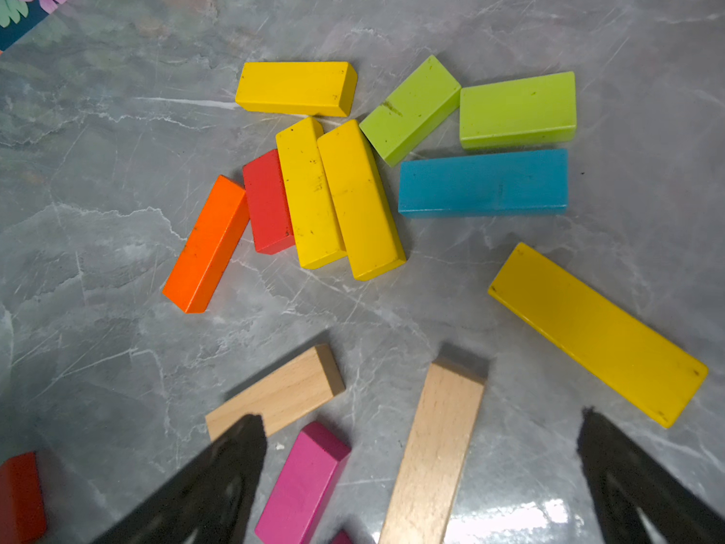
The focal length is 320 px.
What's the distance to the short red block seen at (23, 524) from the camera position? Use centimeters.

24.3 centimeters

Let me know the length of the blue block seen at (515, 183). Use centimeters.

8.8 centimeters

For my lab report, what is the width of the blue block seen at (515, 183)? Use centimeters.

3.1 centimeters

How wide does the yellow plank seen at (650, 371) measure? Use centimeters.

2.9 centimeters

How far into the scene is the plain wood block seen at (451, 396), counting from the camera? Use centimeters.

16.3 centimeters

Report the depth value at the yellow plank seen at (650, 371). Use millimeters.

141 millimeters

